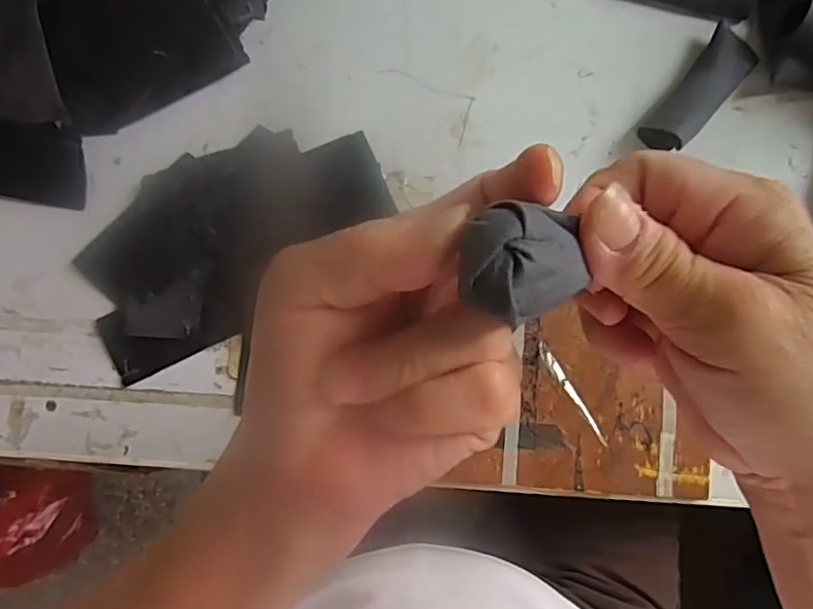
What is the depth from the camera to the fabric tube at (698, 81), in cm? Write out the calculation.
Opposite edges: (740, 37), (650, 149)
Physical size across the view ≈ 10.5 cm
Apparent size = √((740 − 650)² + (149 − 37)²) = 144 px
Focal length ≈ 580 px
Distance from the camera = focal length × physical size / apparent size = 580 × 10.5 / 144 = 42.3 cm
